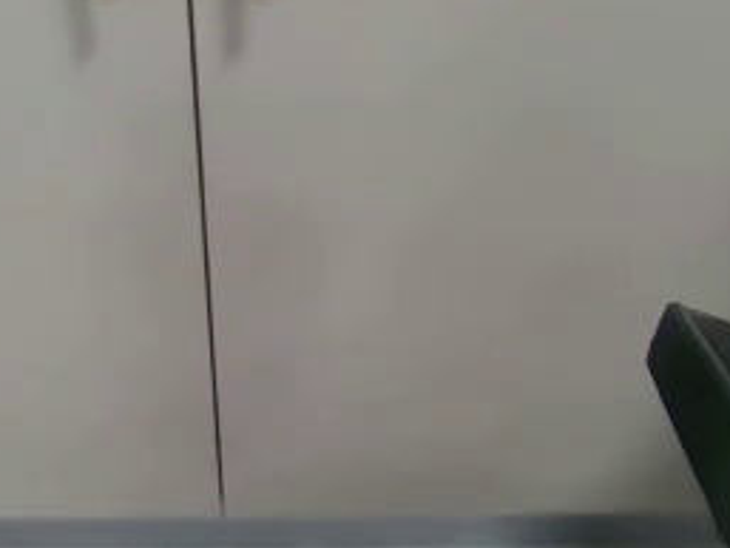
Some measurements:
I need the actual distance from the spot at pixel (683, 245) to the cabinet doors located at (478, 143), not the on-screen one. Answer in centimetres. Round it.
~17 cm.
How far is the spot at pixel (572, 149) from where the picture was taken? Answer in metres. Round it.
~0.61 m.
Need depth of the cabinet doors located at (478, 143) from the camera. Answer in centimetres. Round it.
~60 cm.
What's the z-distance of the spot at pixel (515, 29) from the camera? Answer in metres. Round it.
~0.56 m.
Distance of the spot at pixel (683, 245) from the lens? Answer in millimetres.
~667 mm.
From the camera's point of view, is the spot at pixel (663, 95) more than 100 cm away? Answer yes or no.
No.
